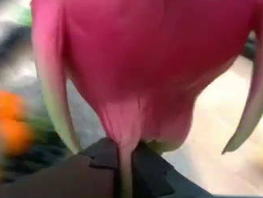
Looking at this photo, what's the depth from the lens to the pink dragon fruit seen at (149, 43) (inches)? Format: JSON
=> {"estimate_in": 3.6}
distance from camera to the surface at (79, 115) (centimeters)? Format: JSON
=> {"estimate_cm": 36.3}
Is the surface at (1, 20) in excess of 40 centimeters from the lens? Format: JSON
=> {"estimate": true}
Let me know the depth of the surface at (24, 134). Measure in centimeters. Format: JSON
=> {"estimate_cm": 27.9}
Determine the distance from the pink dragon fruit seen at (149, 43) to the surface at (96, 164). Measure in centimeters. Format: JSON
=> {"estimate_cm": 4.5}
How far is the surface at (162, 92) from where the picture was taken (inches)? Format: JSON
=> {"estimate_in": 4.0}
